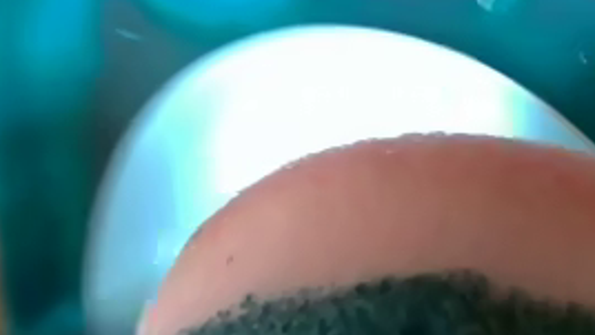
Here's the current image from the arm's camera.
**Question:** Give the depth of the point at (269, 52) relative to the camera.
**Answer:** 19.9 centimetres

**Question:** Please compare the point at (25, 56) and the point at (440, 327) and say which is nearer to the camera.
**Answer:** The point at (440, 327)

**Question:** Could you estimate how far the point at (192, 92) is from the camera?
**Answer:** 21.7 centimetres

**Question:** Work out how far the point at (25, 56) is from the point at (214, 47).
**Answer:** 8.0 centimetres

**Question:** Which sits further from the lens, the point at (533, 18) or the point at (9, 61)?
**Answer:** The point at (9, 61)

**Question:** does the camera sit more than 10 centimetres from the point at (214, 47)
**Answer:** Yes

**Question:** Quick check: how far is the point at (192, 92) from the point at (269, 52)?
**Answer:** 3.0 centimetres

